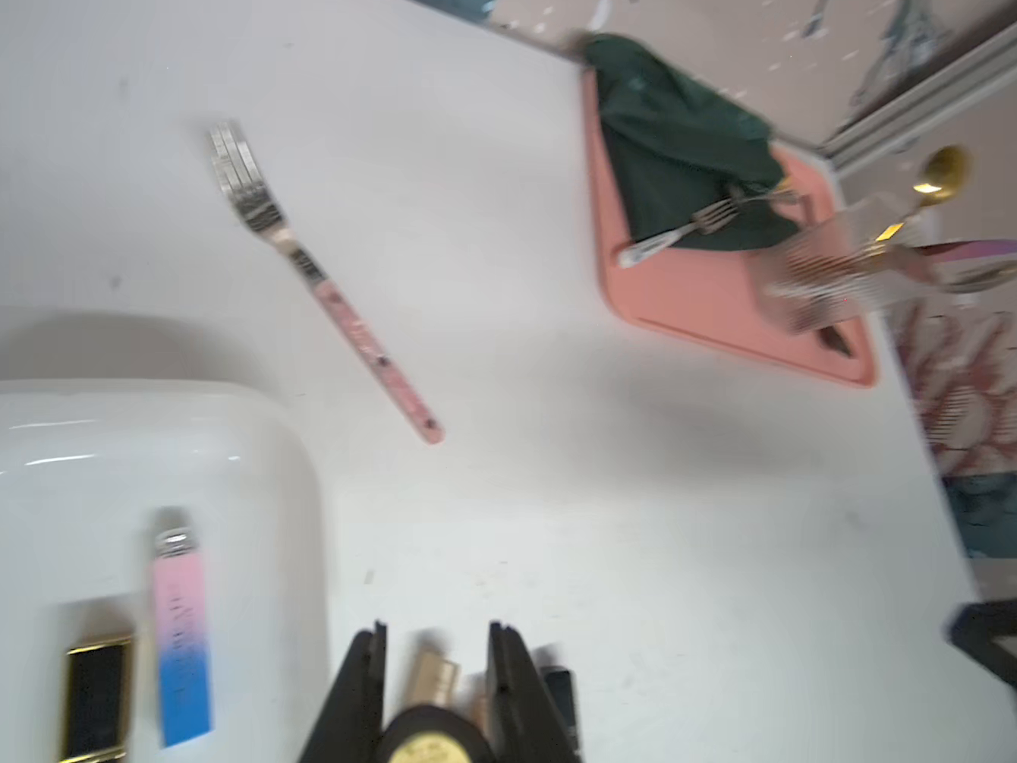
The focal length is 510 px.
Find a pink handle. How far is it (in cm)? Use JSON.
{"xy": [327, 290], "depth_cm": 30.9}
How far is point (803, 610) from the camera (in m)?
0.421
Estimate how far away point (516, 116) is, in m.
0.443
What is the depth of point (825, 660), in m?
0.416
